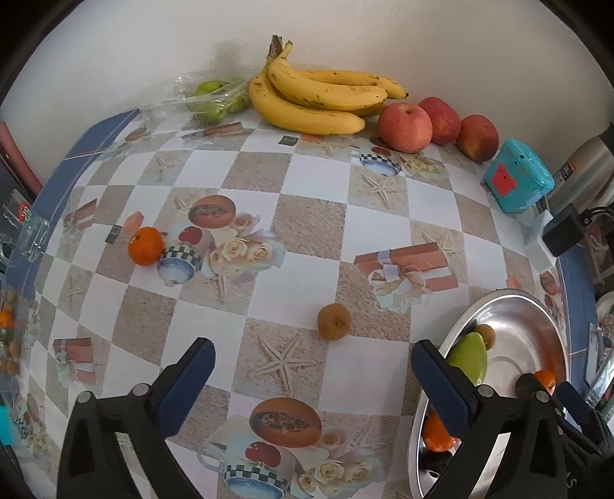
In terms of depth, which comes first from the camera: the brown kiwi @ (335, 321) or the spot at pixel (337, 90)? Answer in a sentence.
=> The closer one is the brown kiwi @ (335, 321).
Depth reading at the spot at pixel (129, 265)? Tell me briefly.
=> Roughly 0.19 m from the viewpoint.
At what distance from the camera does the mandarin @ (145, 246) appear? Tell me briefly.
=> Roughly 0.17 m.
